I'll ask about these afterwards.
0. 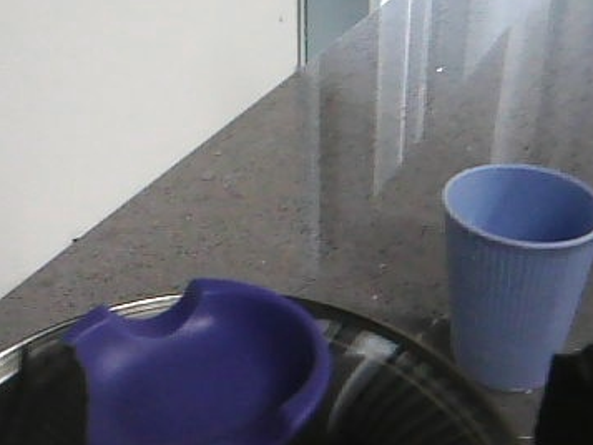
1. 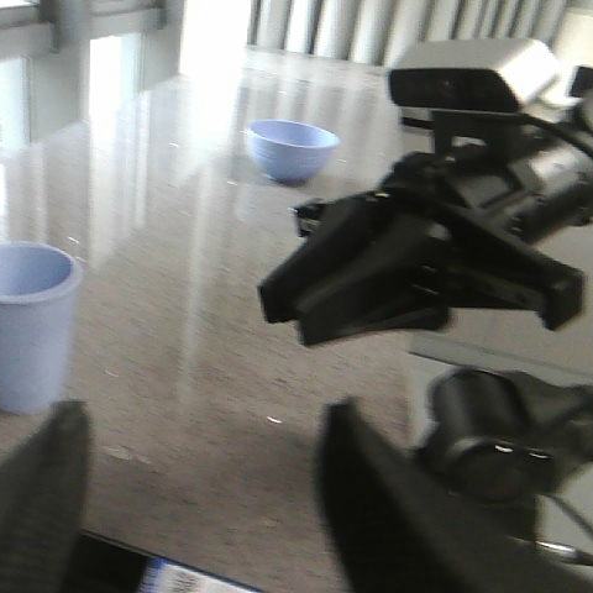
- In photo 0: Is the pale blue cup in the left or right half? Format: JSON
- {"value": "right"}
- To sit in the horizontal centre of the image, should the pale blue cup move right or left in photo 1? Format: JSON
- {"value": "right"}
